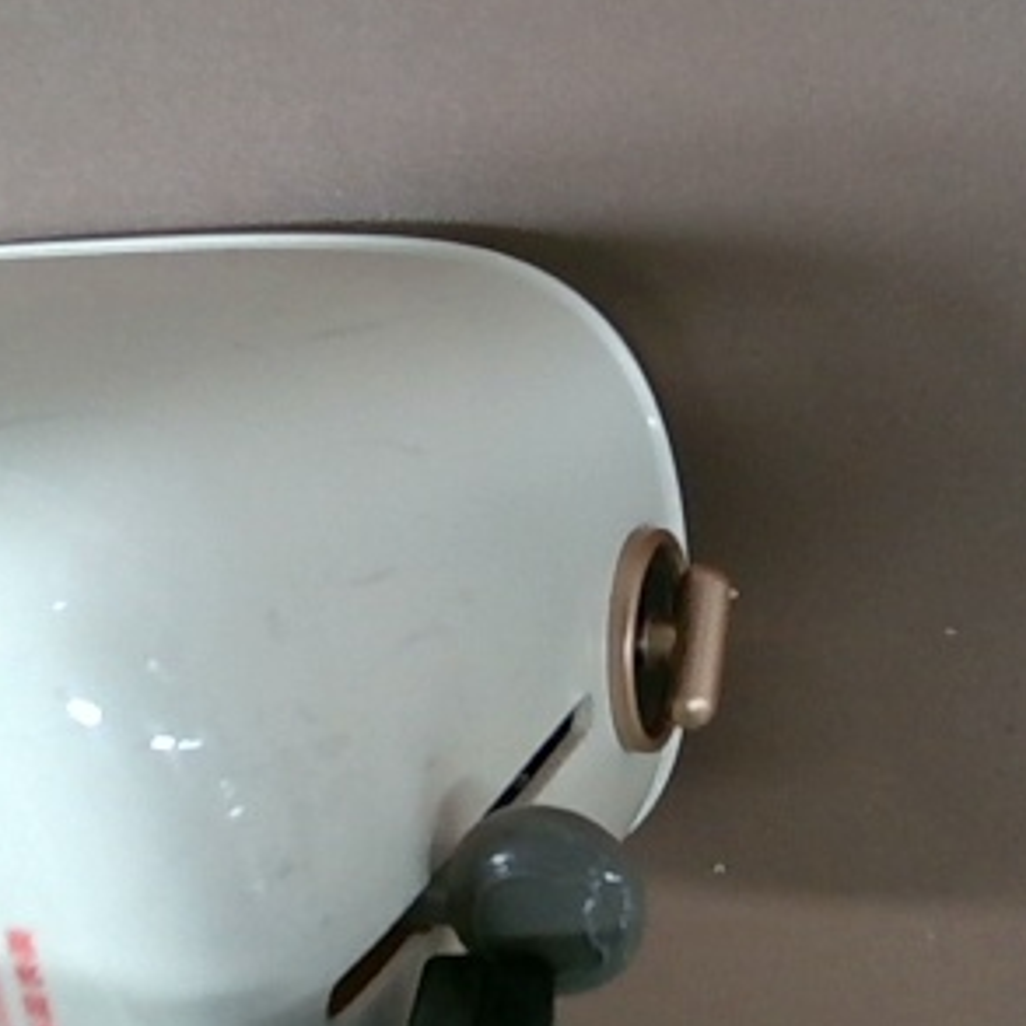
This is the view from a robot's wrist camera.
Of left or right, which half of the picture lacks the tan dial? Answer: left
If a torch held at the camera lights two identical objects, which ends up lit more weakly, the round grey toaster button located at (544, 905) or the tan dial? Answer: the tan dial
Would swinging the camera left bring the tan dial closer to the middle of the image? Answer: no
